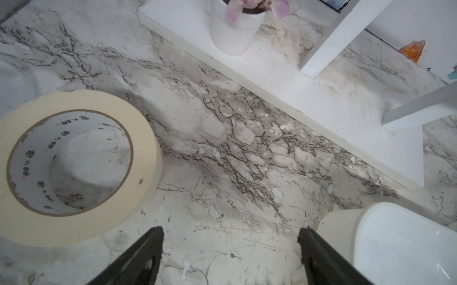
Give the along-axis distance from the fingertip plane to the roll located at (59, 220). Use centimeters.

1.8 cm.

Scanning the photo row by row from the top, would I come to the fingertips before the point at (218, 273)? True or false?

True.

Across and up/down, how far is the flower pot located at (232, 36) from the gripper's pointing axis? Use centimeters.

Right: 0.2 cm, then up: 11.0 cm.

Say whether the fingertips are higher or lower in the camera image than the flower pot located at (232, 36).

Lower.

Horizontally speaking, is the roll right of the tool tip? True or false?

False.

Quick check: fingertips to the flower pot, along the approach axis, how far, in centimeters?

15.9 cm.

